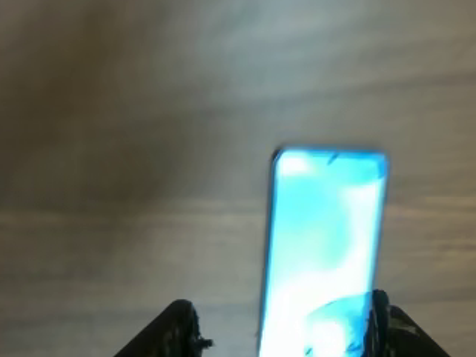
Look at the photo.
Is the phone at <329, 179> beyond where the jaws end up after a 30 centimeters advance along their pointing direction? Return a boolean. -> False
L/R offset to the phone at <329, 179> from the tips (cm)? -> It comes to 2.6 centimeters right.
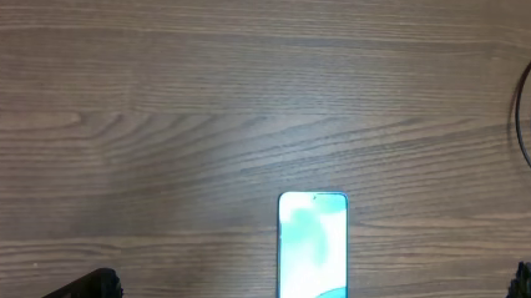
Is the phone at <313, 211> beyond where the jaws end up after a 50 centimeters advance along their pointing direction? Return a boolean. -> False
L/R offset to the phone at <313, 211> from the tips (cm)? -> It comes to 0.9 centimeters left.
